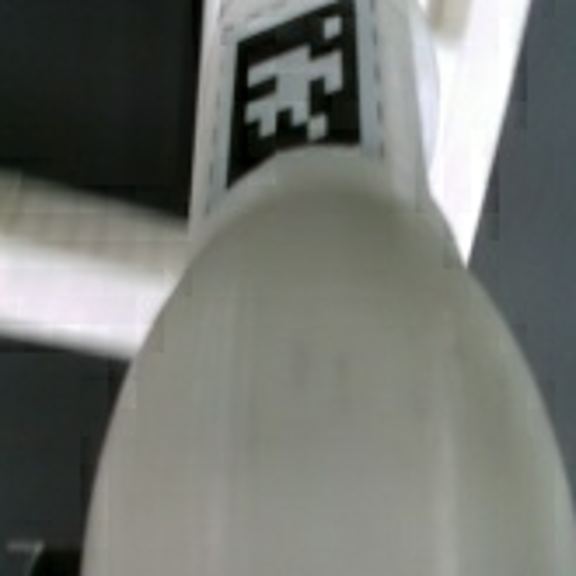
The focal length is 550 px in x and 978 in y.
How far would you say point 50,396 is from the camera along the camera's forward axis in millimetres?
248

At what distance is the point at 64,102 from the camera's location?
0.212 m

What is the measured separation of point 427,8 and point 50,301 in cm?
14.9

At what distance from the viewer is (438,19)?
20.1 cm

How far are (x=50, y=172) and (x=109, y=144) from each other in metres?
0.025

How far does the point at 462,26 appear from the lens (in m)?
0.188

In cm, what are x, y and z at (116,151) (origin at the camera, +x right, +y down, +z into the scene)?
(-6.8, -3.1, 21.9)

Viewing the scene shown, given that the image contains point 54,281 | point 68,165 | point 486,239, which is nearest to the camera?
point 54,281

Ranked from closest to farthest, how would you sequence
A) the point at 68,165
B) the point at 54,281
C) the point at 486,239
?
the point at 54,281 → the point at 68,165 → the point at 486,239

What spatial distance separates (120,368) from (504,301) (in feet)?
0.584

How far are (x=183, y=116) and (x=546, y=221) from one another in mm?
162

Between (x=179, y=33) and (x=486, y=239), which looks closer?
(x=179, y=33)

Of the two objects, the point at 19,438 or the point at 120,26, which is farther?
the point at 19,438

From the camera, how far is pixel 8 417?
24.9 centimetres

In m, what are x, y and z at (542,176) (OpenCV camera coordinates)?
(0.111, -0.027, 0.243)

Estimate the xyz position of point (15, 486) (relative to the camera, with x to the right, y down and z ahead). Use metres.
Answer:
(-0.129, 0.053, 0.260)

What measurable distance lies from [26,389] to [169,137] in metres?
0.095

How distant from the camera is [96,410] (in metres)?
0.253

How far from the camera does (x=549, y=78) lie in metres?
0.230

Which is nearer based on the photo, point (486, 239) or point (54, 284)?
point (54, 284)

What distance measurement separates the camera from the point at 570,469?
0.966 feet

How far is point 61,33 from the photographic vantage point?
0.204 meters

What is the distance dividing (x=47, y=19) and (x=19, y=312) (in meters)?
0.061
